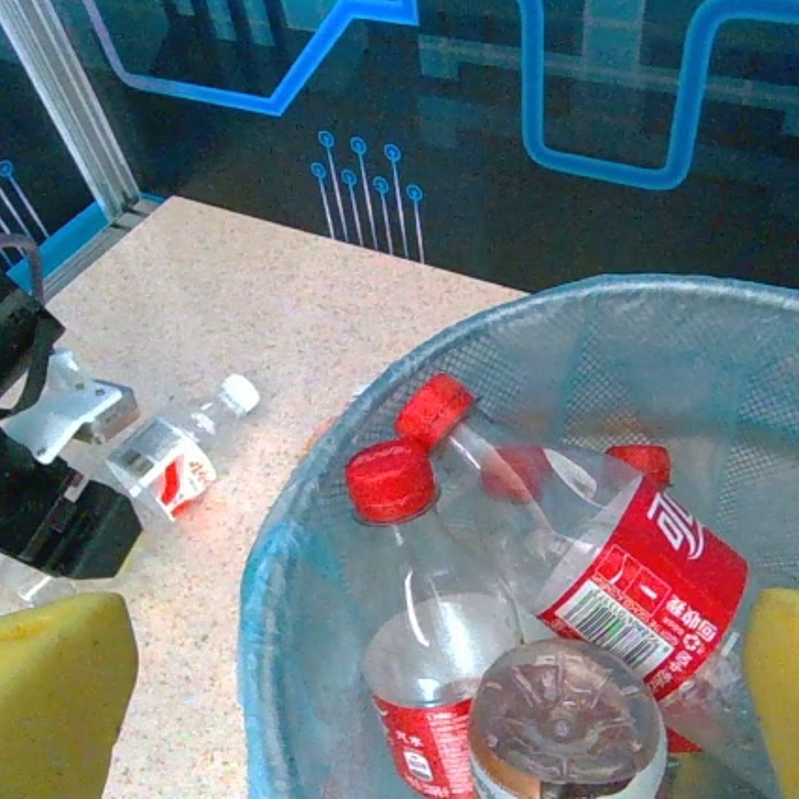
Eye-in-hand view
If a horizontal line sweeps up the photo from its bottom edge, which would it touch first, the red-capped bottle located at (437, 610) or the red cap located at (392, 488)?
The red-capped bottle

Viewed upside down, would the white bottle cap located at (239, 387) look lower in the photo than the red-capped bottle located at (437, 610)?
Yes

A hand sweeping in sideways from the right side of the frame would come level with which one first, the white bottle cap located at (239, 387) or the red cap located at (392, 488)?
The red cap

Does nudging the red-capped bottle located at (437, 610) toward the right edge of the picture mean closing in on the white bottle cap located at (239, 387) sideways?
No

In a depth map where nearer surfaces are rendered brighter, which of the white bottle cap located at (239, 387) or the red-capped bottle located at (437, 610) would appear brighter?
The red-capped bottle

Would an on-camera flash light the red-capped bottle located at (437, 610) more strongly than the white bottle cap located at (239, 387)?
Yes

